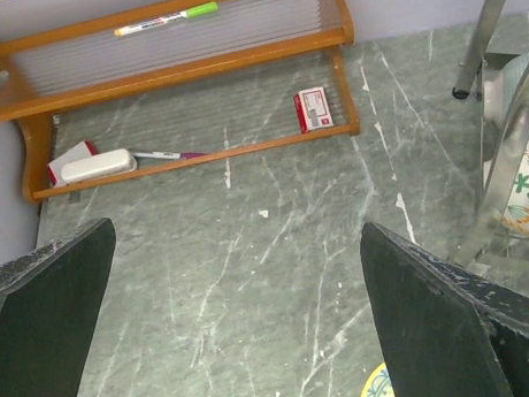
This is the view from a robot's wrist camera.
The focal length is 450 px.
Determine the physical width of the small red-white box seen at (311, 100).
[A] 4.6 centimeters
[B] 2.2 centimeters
A

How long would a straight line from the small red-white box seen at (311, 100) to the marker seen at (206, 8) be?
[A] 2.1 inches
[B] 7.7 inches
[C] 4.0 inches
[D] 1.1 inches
B

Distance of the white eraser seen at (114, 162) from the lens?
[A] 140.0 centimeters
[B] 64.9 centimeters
B

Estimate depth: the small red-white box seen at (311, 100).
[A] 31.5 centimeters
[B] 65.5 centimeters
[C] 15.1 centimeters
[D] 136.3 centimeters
B

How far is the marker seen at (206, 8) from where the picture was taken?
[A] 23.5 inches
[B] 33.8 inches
A

